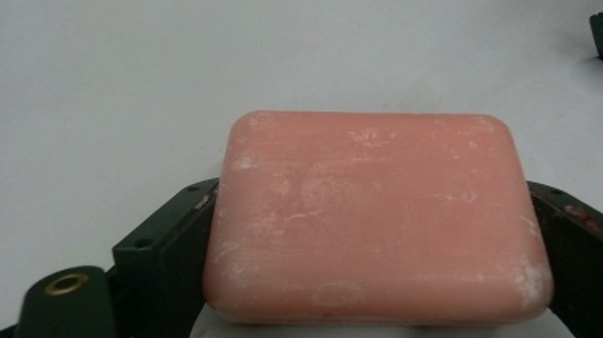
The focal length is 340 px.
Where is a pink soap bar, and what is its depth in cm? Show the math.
Pixel: (377, 230)
Edge pixels: (215, 217), (536, 220)
Size in pixels = √((536 − 215)² + (220 − 217)²) = 321 px
Physical size ≈ 6.9 cm
Distance from the camera = focal length × physical size ÷ size in pixels = 340 × 6.9 ÷ 321 = 7.3 cm
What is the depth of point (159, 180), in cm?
11.2
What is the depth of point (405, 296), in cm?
6.5
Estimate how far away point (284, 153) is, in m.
0.079
